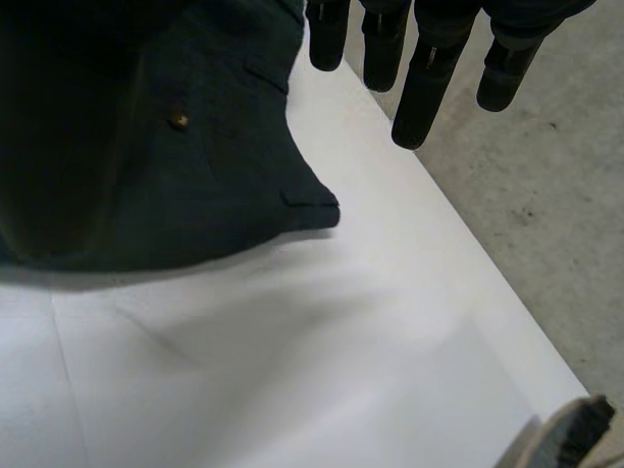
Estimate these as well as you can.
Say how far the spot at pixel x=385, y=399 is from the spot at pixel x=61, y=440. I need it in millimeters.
187 millimeters
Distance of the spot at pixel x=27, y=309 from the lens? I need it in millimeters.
164 millimeters
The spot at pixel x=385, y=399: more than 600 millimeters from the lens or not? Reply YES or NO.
NO
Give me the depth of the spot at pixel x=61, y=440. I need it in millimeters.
147 millimeters
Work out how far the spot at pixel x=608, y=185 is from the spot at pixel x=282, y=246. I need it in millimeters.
428 millimeters
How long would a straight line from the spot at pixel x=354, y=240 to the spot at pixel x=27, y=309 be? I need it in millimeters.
255 millimeters
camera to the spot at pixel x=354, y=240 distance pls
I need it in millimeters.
363 millimeters
